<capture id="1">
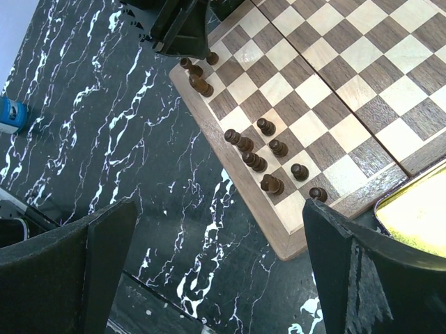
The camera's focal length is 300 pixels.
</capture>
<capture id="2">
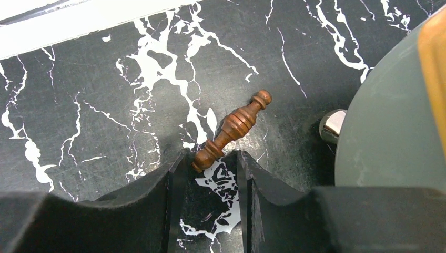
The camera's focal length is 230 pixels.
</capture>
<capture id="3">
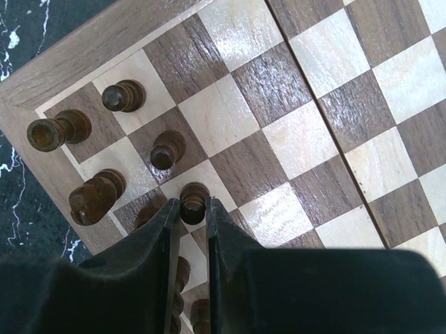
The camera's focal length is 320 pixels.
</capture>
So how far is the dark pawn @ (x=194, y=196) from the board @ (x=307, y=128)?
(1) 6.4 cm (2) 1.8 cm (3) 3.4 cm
(1) 6.4 cm

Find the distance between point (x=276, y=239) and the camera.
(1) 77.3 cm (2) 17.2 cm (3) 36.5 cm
(2) 17.2 cm

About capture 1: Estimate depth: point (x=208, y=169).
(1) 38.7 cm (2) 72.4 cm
(1) 38.7 cm

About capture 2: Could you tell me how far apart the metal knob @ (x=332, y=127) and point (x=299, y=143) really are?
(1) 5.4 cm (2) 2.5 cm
(2) 2.5 cm

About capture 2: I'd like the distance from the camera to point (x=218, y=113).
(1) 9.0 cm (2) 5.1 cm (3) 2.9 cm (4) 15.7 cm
(4) 15.7 cm

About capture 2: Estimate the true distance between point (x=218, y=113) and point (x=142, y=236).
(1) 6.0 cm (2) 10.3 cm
(2) 10.3 cm

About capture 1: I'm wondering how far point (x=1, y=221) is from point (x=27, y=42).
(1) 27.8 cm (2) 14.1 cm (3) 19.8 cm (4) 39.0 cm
(4) 39.0 cm

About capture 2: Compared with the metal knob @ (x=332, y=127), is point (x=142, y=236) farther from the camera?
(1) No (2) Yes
(1) No

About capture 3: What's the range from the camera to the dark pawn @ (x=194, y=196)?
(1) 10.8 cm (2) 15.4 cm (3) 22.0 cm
(2) 15.4 cm

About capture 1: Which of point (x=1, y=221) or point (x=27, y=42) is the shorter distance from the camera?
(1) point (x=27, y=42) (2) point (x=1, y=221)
(2) point (x=1, y=221)

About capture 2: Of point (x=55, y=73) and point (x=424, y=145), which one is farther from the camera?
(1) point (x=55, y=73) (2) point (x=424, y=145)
(1) point (x=55, y=73)

